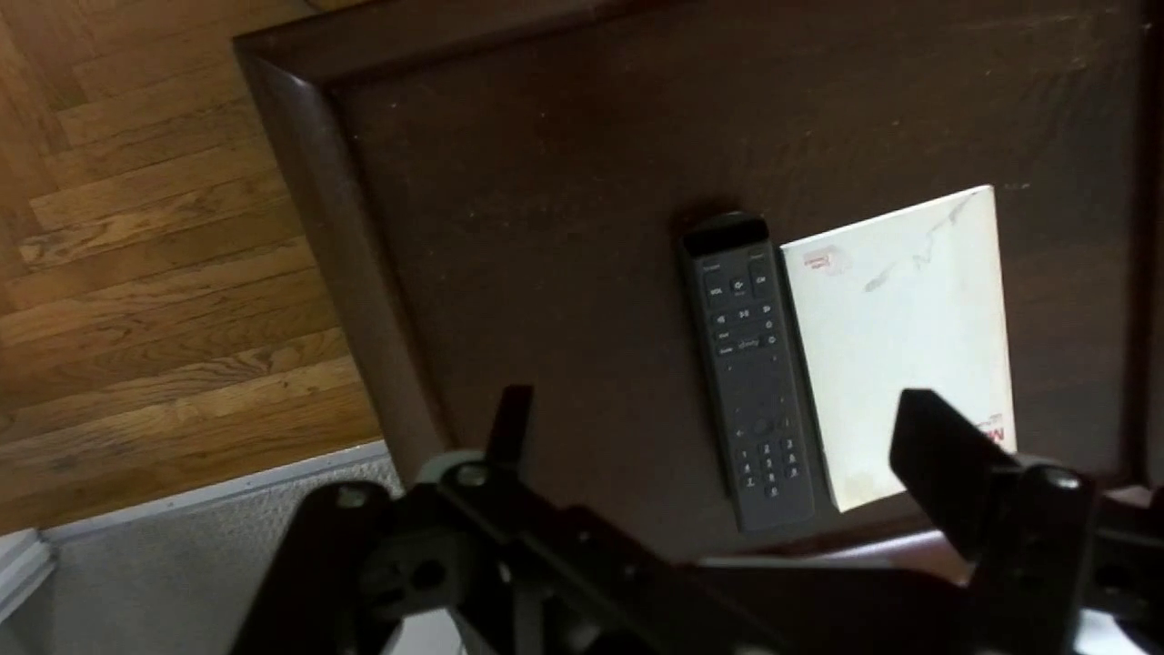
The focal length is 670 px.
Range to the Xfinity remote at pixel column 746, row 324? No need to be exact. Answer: Around 14 in
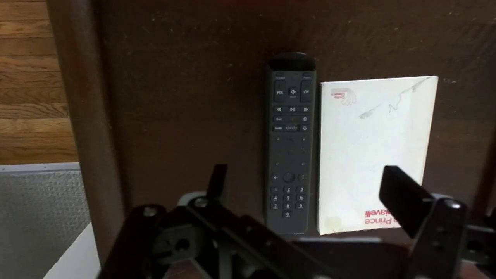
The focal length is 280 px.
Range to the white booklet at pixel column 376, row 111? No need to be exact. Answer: Around 12 in
